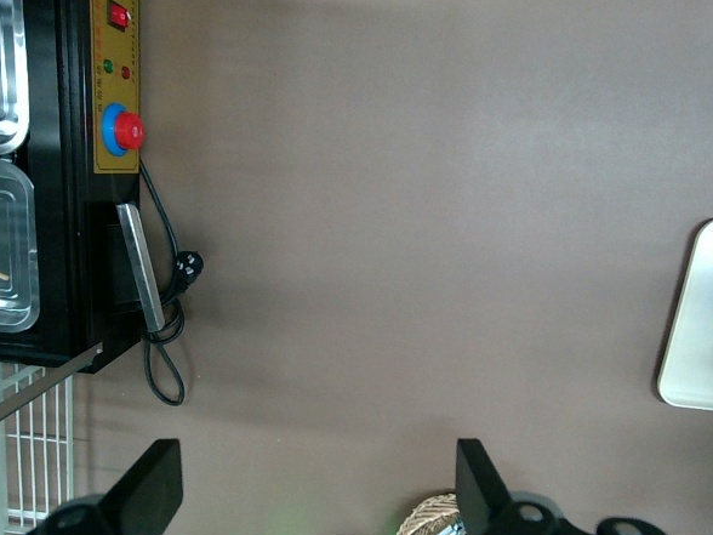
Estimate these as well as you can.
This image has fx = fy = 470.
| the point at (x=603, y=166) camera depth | 56.2 cm |
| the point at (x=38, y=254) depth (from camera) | 47.0 cm |
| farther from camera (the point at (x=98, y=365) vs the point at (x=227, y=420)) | the point at (x=227, y=420) |
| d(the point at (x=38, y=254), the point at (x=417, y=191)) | 41.4 cm |
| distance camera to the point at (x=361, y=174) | 58.2 cm |
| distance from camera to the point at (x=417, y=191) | 58.2 cm |
